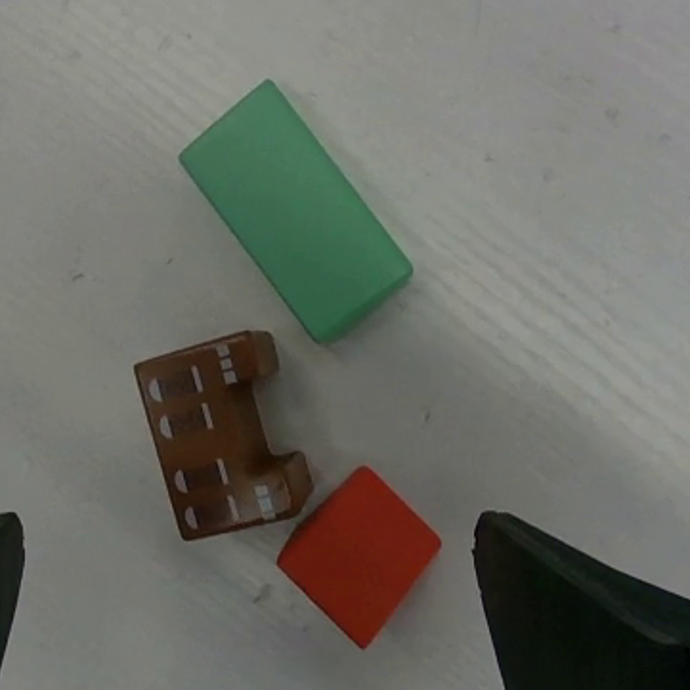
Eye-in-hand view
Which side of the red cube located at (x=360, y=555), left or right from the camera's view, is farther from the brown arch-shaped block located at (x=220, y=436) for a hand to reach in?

Right.

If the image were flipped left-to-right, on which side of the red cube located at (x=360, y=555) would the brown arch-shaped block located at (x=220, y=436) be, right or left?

Right.

